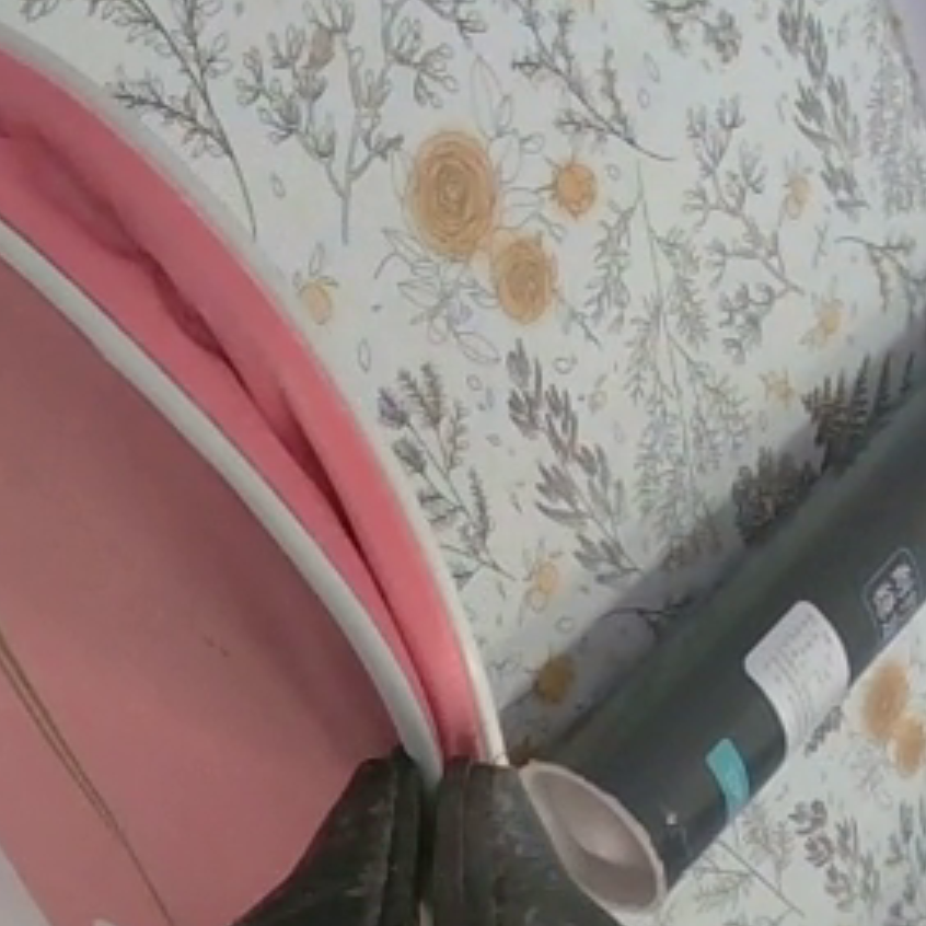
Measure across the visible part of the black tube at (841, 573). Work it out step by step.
True span ≈ 5.8 cm
Opposite edges: (789, 521), (896, 628)
Span in pixels = √((896 - 789)² + (628 - 521)²) = 151 px
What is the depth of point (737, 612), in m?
0.519
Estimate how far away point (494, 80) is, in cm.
45.2
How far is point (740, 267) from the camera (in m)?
0.554
